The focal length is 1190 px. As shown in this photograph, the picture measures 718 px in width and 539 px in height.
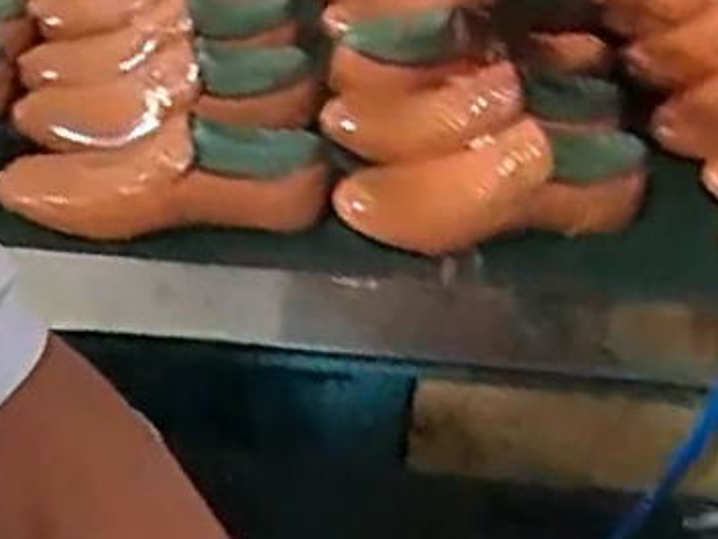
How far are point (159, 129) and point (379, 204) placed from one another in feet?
0.600

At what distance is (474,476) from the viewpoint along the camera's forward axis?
95.6 cm

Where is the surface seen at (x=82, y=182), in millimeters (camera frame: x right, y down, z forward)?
(-214, -68, 918)

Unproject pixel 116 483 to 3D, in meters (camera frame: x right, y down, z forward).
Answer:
(-0.081, 0.072, 0.399)

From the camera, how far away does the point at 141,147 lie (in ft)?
3.035

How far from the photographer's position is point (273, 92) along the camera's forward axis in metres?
1.015

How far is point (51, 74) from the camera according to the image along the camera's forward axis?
1.058m

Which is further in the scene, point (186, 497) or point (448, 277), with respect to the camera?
point (448, 277)

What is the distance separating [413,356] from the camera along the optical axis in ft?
2.820

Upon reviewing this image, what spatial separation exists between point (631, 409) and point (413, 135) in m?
0.276

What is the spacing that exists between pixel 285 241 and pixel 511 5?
0.374 metres

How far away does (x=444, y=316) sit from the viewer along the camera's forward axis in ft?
2.931

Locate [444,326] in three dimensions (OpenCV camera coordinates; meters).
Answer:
(0.064, 0.042, 0.890)

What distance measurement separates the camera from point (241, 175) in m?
0.923

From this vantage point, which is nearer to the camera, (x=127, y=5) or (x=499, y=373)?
(x=499, y=373)

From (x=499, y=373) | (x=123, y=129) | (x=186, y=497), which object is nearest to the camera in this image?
(x=186, y=497)

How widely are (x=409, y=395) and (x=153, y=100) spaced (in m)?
0.327

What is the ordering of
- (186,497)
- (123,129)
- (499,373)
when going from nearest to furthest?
1. (186,497)
2. (499,373)
3. (123,129)

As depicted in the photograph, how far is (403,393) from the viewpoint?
87.6 cm

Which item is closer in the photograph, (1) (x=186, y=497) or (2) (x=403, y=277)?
(1) (x=186, y=497)

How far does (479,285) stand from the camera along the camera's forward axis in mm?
906

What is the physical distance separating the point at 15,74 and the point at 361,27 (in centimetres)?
30.9

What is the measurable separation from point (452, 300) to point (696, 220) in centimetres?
26.2
